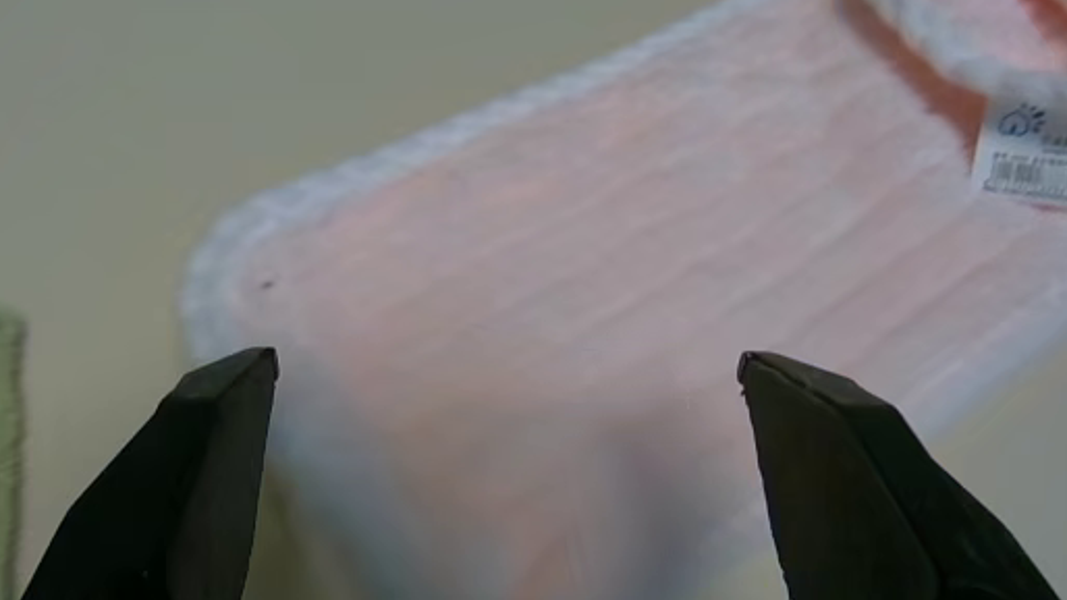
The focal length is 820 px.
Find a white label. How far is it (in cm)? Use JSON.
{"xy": [1028, 162], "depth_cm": 19.8}
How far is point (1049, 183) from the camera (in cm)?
19.7
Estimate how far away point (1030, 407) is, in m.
0.201
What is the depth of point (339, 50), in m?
0.261
